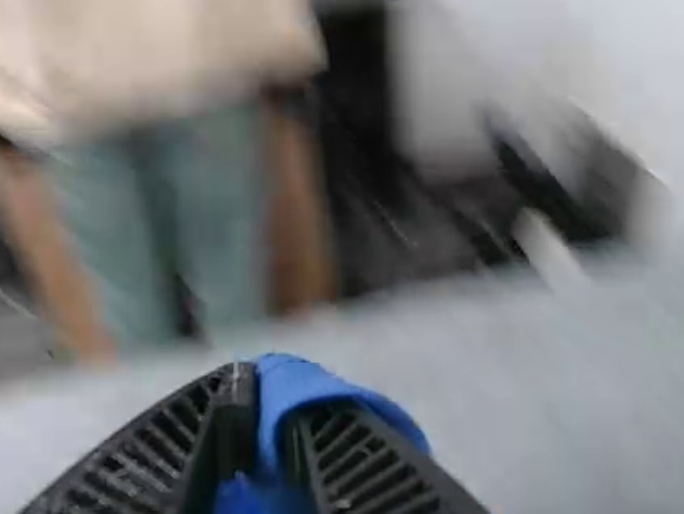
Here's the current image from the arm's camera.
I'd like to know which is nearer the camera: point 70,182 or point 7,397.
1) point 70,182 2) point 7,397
2

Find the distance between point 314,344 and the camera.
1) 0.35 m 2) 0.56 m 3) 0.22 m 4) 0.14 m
2

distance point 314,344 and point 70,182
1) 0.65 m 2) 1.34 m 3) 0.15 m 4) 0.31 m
1

